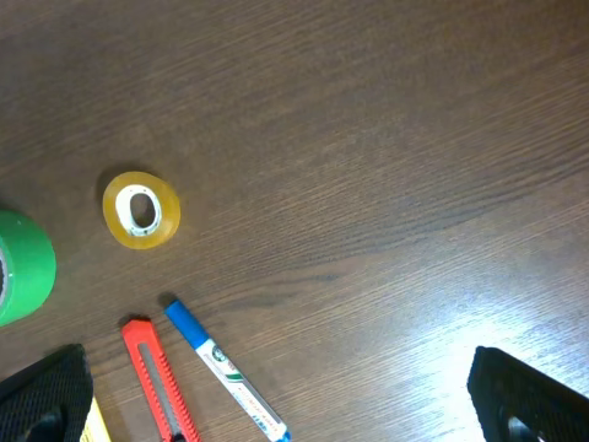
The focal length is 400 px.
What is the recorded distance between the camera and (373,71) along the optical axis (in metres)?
0.31

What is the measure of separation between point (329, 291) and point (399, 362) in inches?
3.13

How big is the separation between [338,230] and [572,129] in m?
0.20

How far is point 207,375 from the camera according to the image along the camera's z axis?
0.31m

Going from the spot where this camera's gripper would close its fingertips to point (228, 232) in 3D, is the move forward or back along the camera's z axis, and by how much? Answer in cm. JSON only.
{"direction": "forward", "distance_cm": 21.4}

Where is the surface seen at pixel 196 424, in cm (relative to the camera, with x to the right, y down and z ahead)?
(-7.8, 16.1, 31.2)

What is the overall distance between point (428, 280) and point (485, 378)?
23.4cm

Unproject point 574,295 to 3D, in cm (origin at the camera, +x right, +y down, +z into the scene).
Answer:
(22.3, 5.9, 32.0)

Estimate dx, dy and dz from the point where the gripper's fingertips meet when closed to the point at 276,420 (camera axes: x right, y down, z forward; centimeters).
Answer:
(-1.1, 11.9, 21.0)

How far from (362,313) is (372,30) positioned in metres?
0.22

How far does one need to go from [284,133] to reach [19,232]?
20.6cm

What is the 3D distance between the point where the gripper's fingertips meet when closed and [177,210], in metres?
0.23

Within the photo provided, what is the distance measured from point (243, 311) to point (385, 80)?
21.1 cm

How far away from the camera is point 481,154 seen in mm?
314

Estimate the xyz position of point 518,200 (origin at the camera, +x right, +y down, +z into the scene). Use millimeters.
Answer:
(176, -16, 316)

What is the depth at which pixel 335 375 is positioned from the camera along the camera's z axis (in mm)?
315

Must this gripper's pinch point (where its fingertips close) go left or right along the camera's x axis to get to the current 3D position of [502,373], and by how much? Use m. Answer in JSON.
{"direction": "right", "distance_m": 0.046}

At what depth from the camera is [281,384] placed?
1.030 ft

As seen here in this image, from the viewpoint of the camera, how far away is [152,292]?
30.9 centimetres

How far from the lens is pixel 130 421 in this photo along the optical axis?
311mm

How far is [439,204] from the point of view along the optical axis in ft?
1.03

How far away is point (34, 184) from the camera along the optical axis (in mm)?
304
